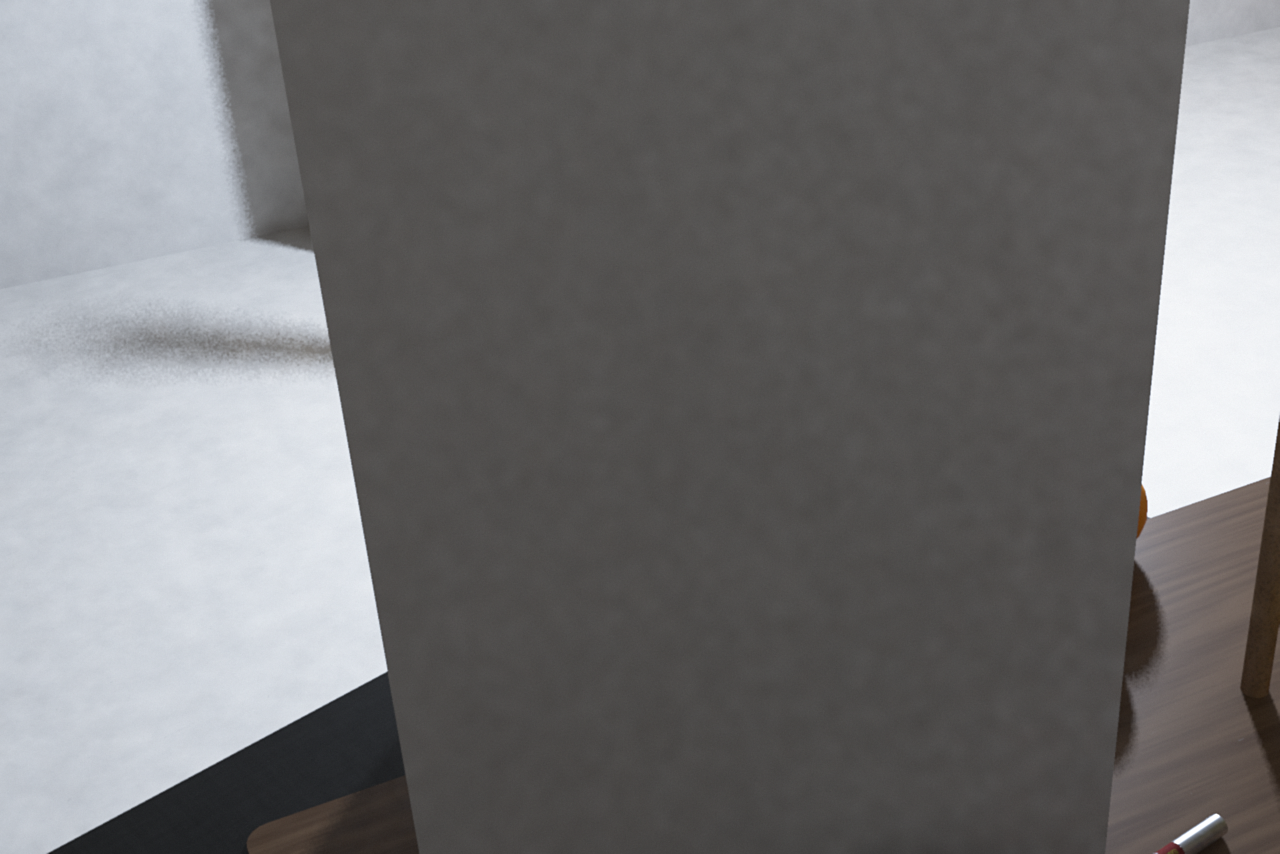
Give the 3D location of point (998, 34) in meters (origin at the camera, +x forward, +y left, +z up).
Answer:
(0.524, -0.110, 0.120)

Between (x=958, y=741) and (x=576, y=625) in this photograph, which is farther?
(x=958, y=741)

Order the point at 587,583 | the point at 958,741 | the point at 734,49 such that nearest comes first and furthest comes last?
the point at 734,49 < the point at 587,583 < the point at 958,741

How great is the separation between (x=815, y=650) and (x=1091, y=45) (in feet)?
0.789

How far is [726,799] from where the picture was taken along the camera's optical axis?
0.671 m

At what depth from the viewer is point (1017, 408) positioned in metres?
0.592

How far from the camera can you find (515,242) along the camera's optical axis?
1.790ft

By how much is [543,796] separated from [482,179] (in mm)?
255

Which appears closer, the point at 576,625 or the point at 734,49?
the point at 734,49

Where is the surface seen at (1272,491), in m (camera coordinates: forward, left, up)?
(0.851, -0.314, -0.032)

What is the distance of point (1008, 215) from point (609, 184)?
13.0 centimetres

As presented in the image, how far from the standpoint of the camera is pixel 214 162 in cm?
307.3

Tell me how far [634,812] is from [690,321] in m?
0.215

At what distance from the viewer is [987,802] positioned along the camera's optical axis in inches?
26.88

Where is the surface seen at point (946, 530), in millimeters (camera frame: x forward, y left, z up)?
(615, -110, -37)

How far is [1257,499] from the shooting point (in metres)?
1.073

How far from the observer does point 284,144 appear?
310.5 cm

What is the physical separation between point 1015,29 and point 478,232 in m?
0.178

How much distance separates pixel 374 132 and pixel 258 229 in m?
2.723

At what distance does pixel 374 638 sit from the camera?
2.079 metres

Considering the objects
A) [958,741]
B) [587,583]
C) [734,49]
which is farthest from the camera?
[958,741]

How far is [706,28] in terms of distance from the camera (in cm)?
51.6

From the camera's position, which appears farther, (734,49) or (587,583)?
(587,583)
